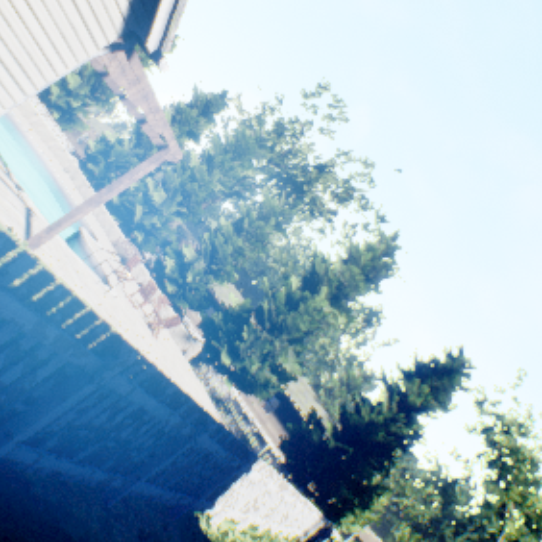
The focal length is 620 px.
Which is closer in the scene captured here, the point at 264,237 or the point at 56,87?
the point at 264,237

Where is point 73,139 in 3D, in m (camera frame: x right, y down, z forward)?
(-24.06, -15.96, 70.98)

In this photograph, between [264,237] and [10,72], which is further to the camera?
[264,237]

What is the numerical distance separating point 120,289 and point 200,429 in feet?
53.0

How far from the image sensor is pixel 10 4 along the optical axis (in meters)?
6.59

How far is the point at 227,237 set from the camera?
3660 centimetres

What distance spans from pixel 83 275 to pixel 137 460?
374 inches

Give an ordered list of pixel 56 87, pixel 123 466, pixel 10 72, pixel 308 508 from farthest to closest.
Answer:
pixel 56 87
pixel 308 508
pixel 10 72
pixel 123 466

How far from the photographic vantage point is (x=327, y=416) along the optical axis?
5818 cm

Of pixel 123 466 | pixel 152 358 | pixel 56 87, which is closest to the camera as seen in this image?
pixel 123 466

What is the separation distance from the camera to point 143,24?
8.00 m

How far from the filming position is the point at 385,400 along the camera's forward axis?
33.7 m

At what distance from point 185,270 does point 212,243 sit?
7.42 feet

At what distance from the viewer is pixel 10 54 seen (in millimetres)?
7100

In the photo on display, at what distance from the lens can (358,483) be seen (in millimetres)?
32841

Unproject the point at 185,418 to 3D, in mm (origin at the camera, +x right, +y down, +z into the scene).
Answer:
(-858, 1376, 6128)

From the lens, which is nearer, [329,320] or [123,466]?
[123,466]

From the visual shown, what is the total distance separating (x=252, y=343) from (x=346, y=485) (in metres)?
8.16

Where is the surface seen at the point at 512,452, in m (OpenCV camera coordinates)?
(16.23, 12.07, 47.07)

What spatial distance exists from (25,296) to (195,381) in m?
25.7

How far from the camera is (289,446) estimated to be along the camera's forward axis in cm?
3317

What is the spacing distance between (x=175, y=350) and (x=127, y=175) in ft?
62.8

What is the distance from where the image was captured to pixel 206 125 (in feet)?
135
